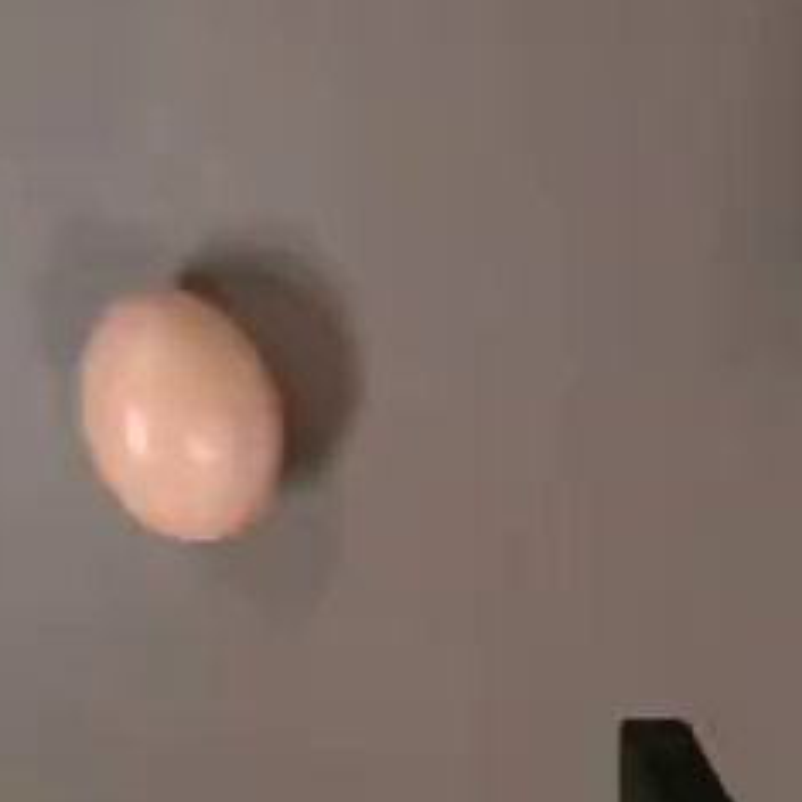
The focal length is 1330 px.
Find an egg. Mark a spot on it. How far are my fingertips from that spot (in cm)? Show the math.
Where the fingertips would meet: pixel (242, 731), depth ~ 15.6 cm
Egg: pixel (179, 390), depth ~ 27.9 cm
Ahead = object depth - fingertip depth = 27.9 - 15.6 = 12.3 cm
Right of the fingertips ~ -2.0 cm
Down from the fingertips ~ -2.9 cm
Straight-line distance = sqrt(ahead**2 + right**2 + down**2) = sqrt(12.3**2 + (-2.0)**2 + (-2.9)**2) = 12.8 cm
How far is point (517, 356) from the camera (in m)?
0.295
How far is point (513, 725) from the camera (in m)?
0.313
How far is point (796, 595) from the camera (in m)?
0.290
